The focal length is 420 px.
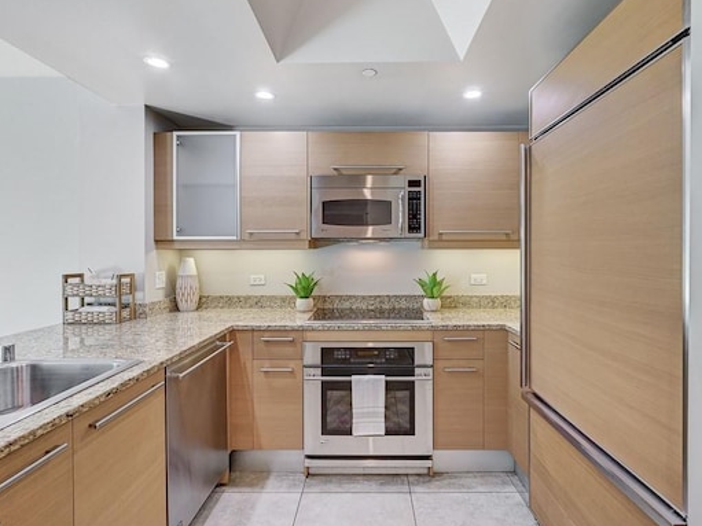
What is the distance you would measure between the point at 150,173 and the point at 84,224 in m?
0.51

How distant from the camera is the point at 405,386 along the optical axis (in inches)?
96.0

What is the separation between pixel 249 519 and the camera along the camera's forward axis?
2.09 m

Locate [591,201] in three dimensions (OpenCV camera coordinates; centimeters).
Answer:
(69, -18, 117)

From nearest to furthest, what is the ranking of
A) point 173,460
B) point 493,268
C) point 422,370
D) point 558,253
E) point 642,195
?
point 642,195 < point 558,253 < point 173,460 < point 422,370 < point 493,268

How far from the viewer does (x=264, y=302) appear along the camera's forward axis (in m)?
3.10

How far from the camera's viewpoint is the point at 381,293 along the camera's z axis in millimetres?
3088

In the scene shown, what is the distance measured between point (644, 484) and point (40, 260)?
130 inches

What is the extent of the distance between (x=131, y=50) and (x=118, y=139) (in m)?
0.95

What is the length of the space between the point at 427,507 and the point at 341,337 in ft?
3.22

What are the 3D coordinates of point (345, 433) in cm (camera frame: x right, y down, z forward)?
(-3, 99, 245)

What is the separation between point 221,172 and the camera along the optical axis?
109 inches

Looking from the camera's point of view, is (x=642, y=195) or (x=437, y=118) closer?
(x=642, y=195)

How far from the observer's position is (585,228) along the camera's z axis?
1209mm

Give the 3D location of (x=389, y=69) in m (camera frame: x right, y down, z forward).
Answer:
(0.19, -0.95, 2.02)

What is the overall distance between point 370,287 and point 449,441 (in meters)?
1.16

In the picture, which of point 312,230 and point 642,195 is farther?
point 312,230

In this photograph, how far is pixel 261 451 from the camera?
8.37 feet

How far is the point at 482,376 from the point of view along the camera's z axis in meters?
2.43

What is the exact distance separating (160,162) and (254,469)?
2.02 m

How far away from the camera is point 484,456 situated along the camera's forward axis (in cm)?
250

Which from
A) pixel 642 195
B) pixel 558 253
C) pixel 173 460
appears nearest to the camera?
pixel 642 195

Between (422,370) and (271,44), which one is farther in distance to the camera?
(422,370)
